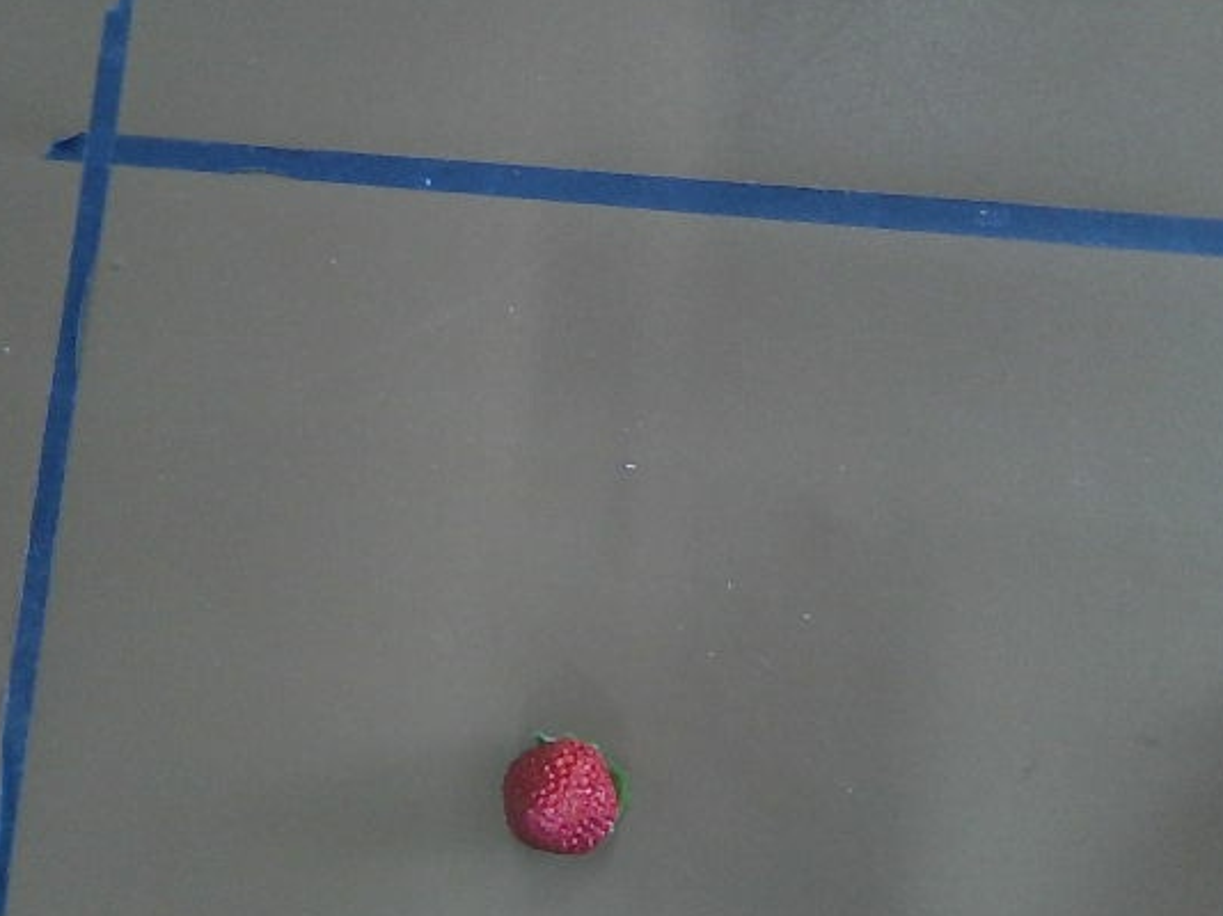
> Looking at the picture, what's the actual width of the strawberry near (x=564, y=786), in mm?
32 millimeters
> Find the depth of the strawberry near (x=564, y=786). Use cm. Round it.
29 centimeters
